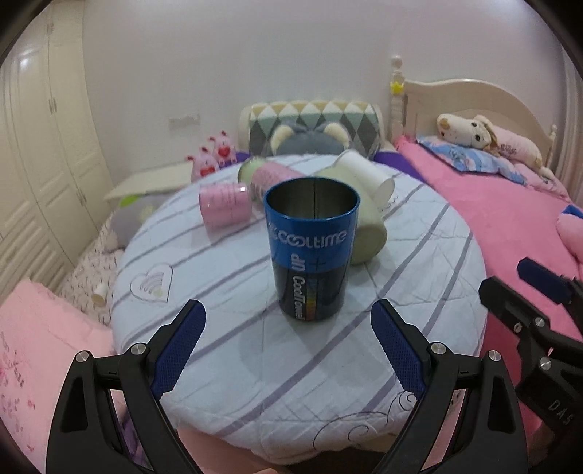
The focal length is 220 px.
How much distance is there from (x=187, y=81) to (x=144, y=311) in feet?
4.68

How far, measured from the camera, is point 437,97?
882 millimetres

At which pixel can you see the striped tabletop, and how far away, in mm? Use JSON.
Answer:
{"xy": [419, 292], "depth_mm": 197}

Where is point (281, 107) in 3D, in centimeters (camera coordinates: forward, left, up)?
(104.0, 2.5, 69.6)

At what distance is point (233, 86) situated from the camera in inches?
42.03

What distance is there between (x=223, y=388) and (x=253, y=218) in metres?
0.24

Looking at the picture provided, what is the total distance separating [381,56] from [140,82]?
1.54 meters

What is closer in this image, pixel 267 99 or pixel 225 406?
pixel 225 406

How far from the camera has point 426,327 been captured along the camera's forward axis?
165mm

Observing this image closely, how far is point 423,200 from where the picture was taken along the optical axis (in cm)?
33.1

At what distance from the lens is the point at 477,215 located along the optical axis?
53.1 cm

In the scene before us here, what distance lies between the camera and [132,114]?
3.851ft

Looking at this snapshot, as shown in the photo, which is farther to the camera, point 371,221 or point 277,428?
point 371,221

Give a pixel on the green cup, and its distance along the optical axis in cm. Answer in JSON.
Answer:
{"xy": [368, 233], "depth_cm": 21.2}

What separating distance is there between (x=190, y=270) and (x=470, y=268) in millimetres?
348

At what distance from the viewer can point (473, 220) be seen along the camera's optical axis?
20.41 inches

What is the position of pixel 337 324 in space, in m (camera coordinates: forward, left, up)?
(0.186, -0.046, -0.076)

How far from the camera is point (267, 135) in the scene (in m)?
1.04

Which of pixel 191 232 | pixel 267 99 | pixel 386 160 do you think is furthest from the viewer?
pixel 267 99

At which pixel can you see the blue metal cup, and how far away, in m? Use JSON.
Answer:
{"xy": [312, 248], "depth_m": 0.138}
